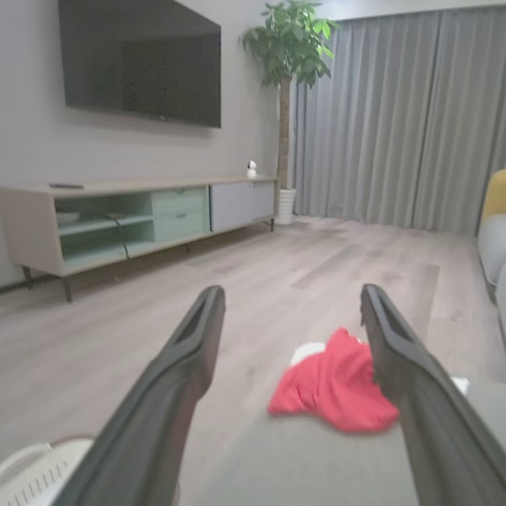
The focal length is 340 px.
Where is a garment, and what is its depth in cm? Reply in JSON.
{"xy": [329, 388], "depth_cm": 43.7}
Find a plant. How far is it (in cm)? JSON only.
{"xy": [285, 43], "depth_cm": 291.7}
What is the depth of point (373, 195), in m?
3.880
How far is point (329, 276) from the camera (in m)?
2.098
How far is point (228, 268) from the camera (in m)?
2.157
